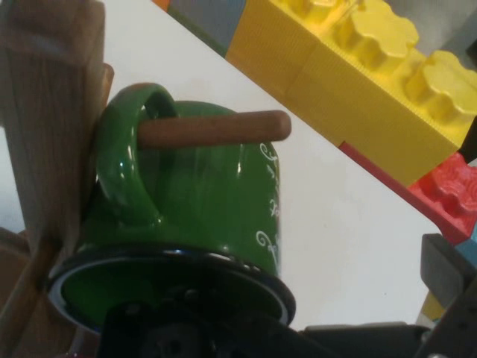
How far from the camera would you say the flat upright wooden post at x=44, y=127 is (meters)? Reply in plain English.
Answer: From where the picture was taken, the flat upright wooden post at x=44, y=127 is about 0.127 m away.
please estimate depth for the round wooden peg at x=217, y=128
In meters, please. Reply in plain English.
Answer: The depth of the round wooden peg at x=217, y=128 is 0.134 m.
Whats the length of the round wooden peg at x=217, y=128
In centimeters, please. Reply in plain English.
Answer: From one end to the other, the round wooden peg at x=217, y=128 is roughly 4.8 cm.
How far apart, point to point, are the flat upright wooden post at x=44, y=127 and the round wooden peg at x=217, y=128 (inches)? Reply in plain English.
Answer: The direct distance between the flat upright wooden post at x=44, y=127 and the round wooden peg at x=217, y=128 works out to 1.9 in.
